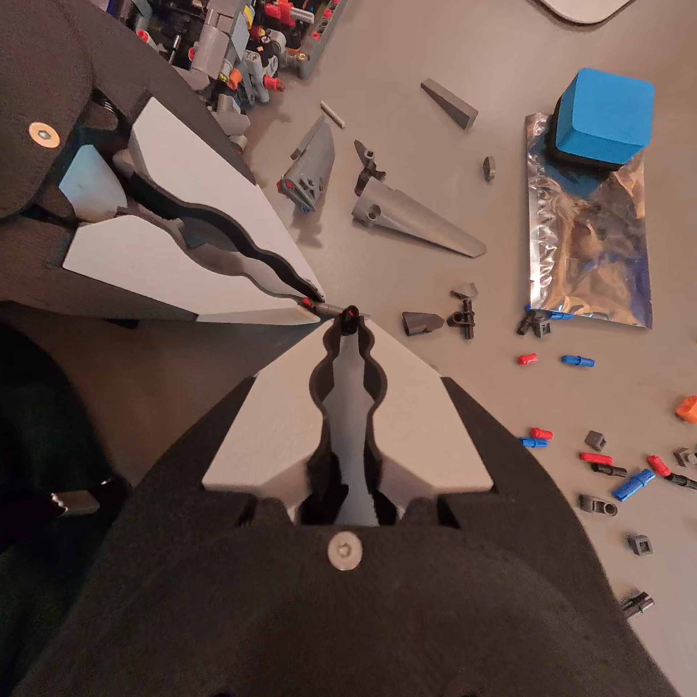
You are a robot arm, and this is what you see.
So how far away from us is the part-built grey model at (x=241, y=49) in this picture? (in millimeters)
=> 172
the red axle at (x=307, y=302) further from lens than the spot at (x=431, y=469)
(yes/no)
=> yes
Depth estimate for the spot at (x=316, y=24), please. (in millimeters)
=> 219
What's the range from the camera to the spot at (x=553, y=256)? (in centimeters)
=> 18.1
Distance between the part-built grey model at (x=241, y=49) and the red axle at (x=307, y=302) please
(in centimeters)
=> 15.9
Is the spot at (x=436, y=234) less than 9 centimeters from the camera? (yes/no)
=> no
